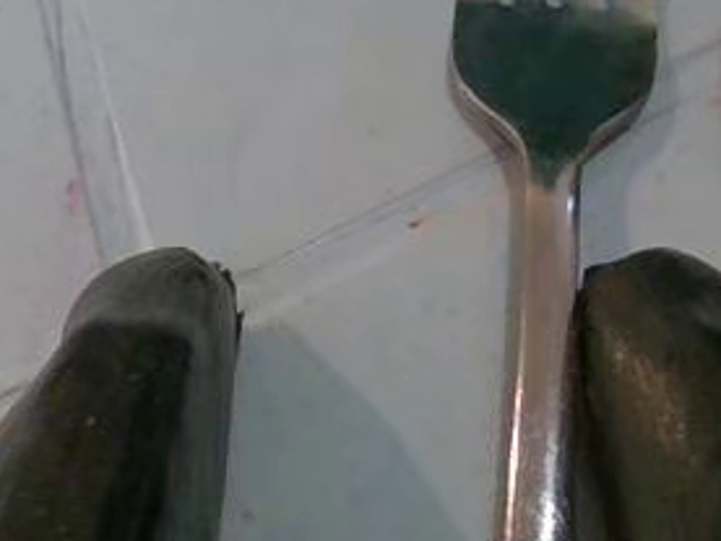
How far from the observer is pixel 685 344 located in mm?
82

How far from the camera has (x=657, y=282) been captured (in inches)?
3.72

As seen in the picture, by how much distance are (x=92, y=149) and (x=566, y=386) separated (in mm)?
59

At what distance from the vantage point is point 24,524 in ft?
0.20

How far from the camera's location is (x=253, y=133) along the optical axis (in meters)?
0.12

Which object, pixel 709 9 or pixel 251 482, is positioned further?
pixel 709 9

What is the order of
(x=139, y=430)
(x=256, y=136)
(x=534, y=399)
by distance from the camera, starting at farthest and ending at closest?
(x=256, y=136)
(x=534, y=399)
(x=139, y=430)

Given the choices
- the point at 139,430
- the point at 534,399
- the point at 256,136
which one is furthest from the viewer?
the point at 256,136

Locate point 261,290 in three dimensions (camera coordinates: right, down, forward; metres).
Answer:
(-0.011, 0.002, 0.111)

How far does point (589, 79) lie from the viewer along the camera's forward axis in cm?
11.3

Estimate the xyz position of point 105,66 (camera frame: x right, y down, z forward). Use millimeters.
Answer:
(-31, -25, 124)

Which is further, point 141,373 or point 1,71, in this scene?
point 1,71

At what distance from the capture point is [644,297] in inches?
3.62

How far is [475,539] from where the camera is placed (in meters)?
0.10

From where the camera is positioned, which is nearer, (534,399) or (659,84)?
(534,399)

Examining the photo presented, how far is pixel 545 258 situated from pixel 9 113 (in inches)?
2.55

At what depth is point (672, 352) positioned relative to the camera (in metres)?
0.08

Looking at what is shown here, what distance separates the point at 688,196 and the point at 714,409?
46mm

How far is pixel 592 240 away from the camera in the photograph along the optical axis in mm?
111

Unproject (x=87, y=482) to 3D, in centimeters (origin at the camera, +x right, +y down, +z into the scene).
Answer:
(-1.7, 1.3, 6.5)
